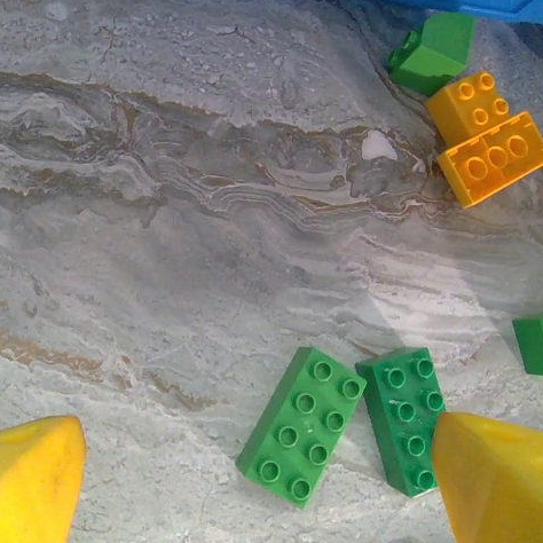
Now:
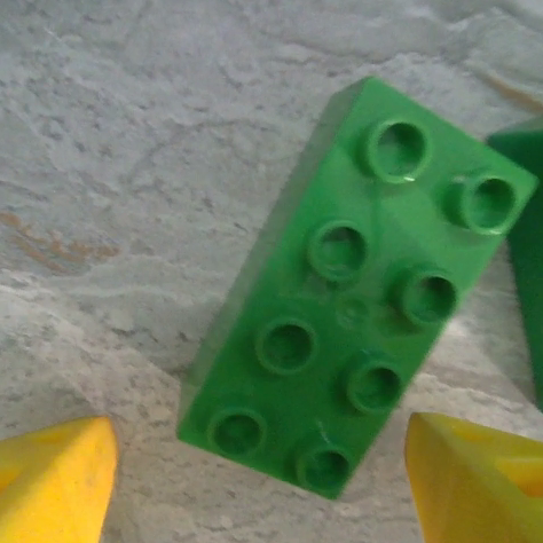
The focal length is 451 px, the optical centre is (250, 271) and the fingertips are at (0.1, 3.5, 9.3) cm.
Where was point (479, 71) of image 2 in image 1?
[350, 340]
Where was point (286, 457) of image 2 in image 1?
[287, 482]
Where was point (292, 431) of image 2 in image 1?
[289, 471]
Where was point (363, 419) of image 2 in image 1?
[315, 468]
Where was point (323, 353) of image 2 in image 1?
[300, 440]
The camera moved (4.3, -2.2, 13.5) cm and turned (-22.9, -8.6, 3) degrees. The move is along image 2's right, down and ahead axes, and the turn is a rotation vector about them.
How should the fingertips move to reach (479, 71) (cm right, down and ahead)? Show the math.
Match in image 1: (350, 340)
Lens distortion: small
Without the rotation = (350, 340) rotated by (22.9, 8.6, -3) degrees = (427, 148)
Disparity in y = 148 - 71 = 77 px
Pixels from centre = 148 - 271 = -123 px
Depth = (focal length · move down - pixels from centre · move ahead) / disparity = (451 · (-2.2) - (-123) · 13.5) / 77 = (-992.2 - (-1660.5)) / 77 = 668.3 / 77 = 8.7 cm
Right of the camera = (x - centre x) · depth / focal length = (479 - 250) · 8.7 / 451 = 4.4 cm
Down from the camera = (y - centre y) · depth / focal length = (71 - 271) · 8.7 / 451 = -3.9 cm
From the fingertips = (right, down, depth) - fingertips = (4.4, -3.9, 8.7) - (0.1, 3.5, 9.3) = (4.3, -7.4, -0.6) cm
Would the fingertips close on that exact spot? no
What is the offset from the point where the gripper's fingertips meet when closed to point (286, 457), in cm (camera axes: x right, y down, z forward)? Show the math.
Match in image 1: (287, 482)
Lens distortion: small
Without the rotation = (287, 482) rotated by (22.9, 8.6, -3) degrees = (356, 287)
Disparity in y = 287 - 457 = -170 px
Pixels from centre = 287 - 271 = 16 px
Depth = (focal length · move down - pixels from centre · move ahead) / disparity = (451 · (-2.2) - 16 · 13.5) / (-170) = (-992.2 - 216) / (-170) = -1208.2 / (-170) = 7.1 cm
Right of the camera = (x - centre x) · depth / focal length = (286 - 250) · 7.1 / 451 = 0.6 cm
Down from the camera = (y - centre y) · depth / focal length = (457 - 271) · 7.1 / 451 = 2.9 cm
From the fingertips = (right, down, depth) - fingertips = (0.6, 2.9, 7.1) - (0.1, 3.5, 9.3) = (0.5, -0.6, -2.2) cm
Would the fingertips close on that exact spot? maybe
